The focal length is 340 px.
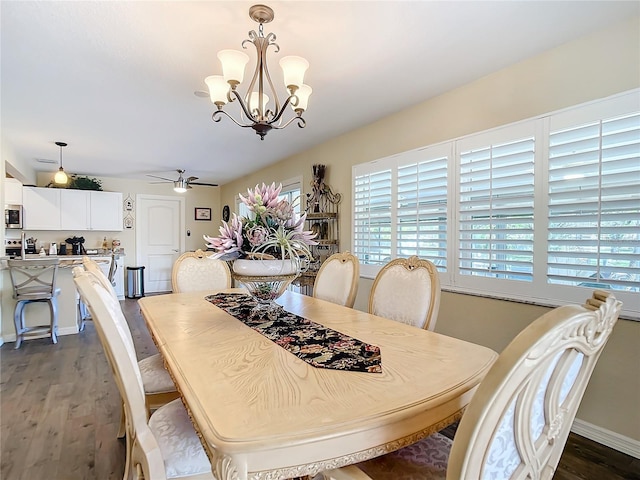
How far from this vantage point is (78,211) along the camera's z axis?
6316 mm

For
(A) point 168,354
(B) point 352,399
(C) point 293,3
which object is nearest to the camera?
(B) point 352,399

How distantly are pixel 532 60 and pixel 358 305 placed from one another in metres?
2.62

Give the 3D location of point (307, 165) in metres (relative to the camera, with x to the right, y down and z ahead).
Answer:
(-0.17, -1.01, 4.66)

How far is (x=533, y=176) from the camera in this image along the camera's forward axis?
2.27 metres

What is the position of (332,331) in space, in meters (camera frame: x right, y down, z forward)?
(0.06, 0.42, 1.59)

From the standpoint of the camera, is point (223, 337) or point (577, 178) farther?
point (577, 178)

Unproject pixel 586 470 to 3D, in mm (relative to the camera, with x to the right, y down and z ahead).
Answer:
(1369, 1184, 1764)

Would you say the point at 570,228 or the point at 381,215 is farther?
the point at 381,215

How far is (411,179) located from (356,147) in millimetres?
928

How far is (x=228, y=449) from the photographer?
714mm

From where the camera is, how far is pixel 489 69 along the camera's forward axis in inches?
95.1

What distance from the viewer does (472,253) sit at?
2.63m

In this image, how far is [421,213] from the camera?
3.03 m

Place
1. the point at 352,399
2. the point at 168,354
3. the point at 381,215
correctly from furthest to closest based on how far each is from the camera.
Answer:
1. the point at 381,215
2. the point at 168,354
3. the point at 352,399

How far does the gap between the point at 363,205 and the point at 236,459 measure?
3170mm

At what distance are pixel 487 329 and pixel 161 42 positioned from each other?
114 inches

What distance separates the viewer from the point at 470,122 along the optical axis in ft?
8.72

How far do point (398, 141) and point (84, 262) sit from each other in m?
2.69

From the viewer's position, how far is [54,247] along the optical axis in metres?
6.23

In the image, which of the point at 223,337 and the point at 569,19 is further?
the point at 569,19

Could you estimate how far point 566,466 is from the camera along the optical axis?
180 cm

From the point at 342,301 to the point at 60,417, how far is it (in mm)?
2033
